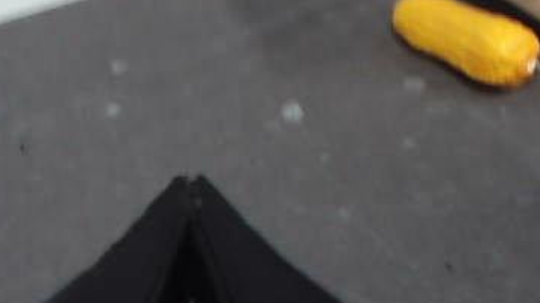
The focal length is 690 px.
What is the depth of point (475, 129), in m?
0.444
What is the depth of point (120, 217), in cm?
44.3
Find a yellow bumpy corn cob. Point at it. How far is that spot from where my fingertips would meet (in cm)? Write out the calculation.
Where the fingertips would meet: at (194, 225), depth ≈ 12.3 cm
Yellow bumpy corn cob: at (492, 47), depth ≈ 45.6 cm
Ahead = object depth − fingertip depth = 45.6 − 12.3 = 33.3 cm
Right of the fingertips ≈ 19.9 cm
Down from the fingertips ≈ -3.8 cm
Straight-line distance = √(ahead² + right² + down²) = √(33.3² + 19.9² + (-3.8)²) = 39.0 cm
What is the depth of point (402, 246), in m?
0.375
